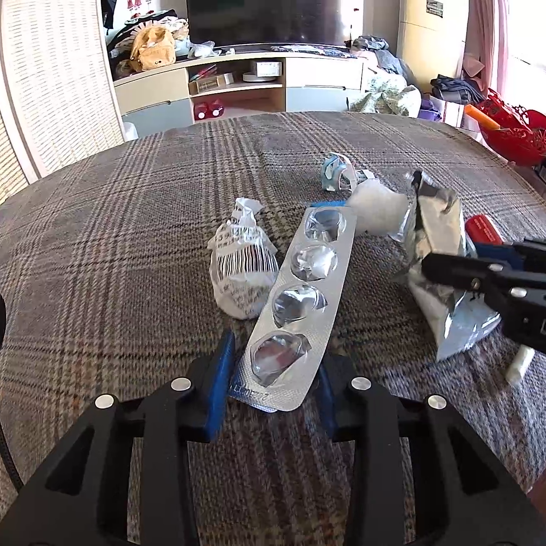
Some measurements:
In camera coordinates, the barcode has a depth of 133 mm.
When the plaid tablecloth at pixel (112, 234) and the pouch are compared by distance to the camera, the closer is the pouch.
The real-world width of the blister pack is close to 30 mm.
From where the picture was taken, the white wad is about 144 mm away.
Straight-line distance, the pouch at pixel (439, 234) to the plaid tablecloth: 230 mm.
